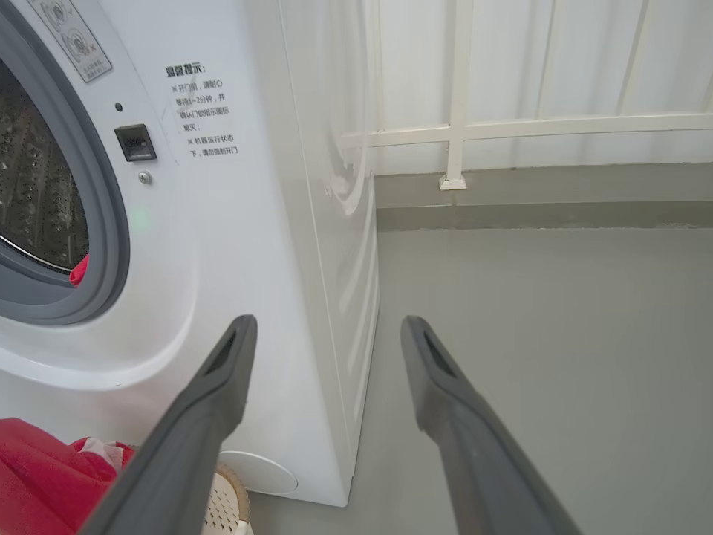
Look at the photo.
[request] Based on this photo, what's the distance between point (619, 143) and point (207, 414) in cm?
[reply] 124.8 cm
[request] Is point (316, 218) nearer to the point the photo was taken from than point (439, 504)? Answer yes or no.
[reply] Yes
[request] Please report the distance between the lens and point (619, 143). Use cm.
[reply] 101.9 cm
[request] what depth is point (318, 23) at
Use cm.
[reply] 24.3 cm
